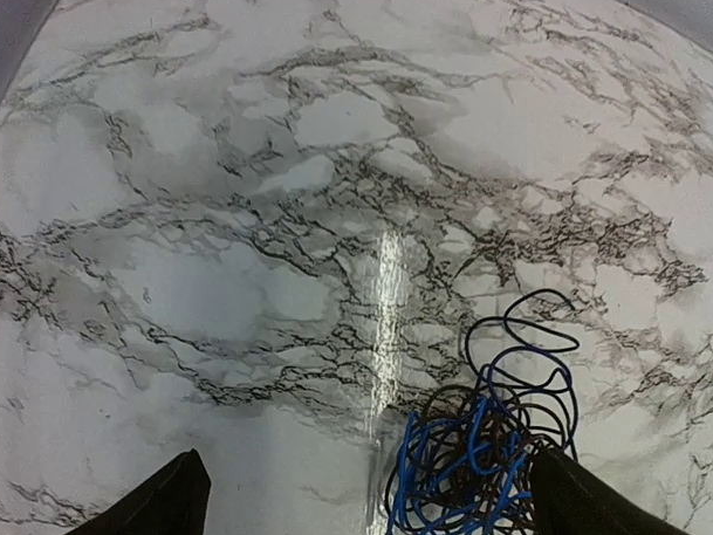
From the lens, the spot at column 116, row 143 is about 20.0 centimetres away.
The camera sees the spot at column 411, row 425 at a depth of 17.5 centimetres.
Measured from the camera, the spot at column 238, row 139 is 20.7 centimetres away.
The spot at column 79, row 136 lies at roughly 19.8 centimetres from the camera.
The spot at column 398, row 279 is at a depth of 19.6 centimetres.
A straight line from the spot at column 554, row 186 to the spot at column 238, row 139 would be 19.1 centimetres long.
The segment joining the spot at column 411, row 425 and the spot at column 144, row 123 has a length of 22.4 centimetres.
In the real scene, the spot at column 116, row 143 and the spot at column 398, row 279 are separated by 18.3 centimetres, point to point.
